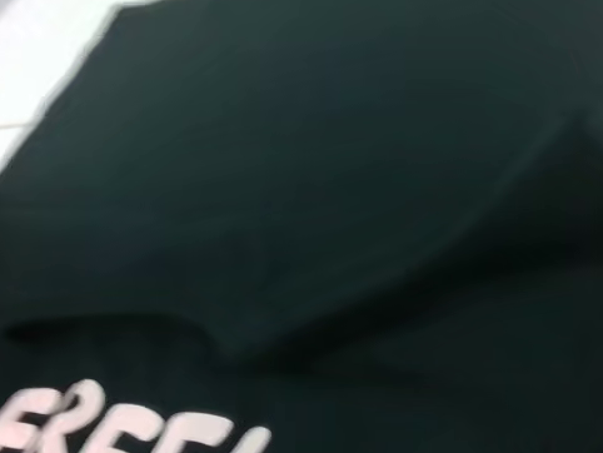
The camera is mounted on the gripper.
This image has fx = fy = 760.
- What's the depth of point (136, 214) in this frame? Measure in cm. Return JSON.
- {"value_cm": 47.2}
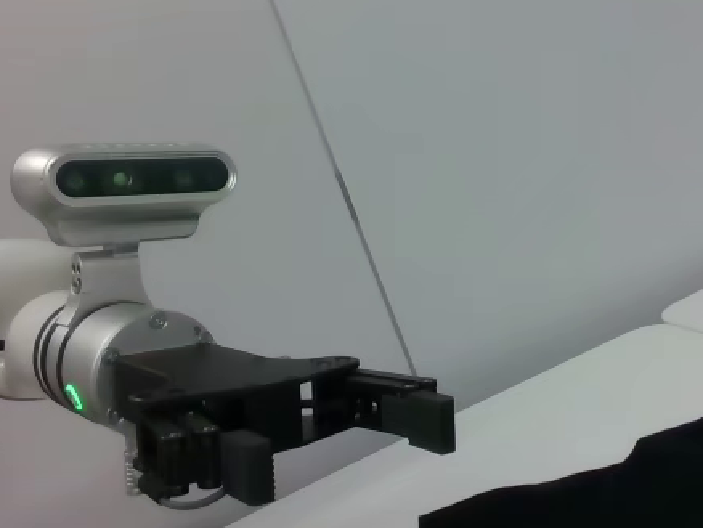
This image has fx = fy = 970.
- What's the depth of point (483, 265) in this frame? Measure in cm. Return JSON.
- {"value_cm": 88.1}
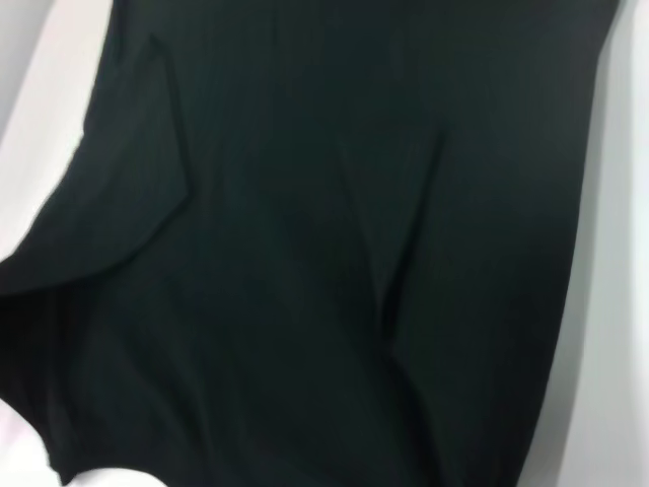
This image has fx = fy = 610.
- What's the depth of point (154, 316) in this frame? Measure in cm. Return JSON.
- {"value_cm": 39.4}
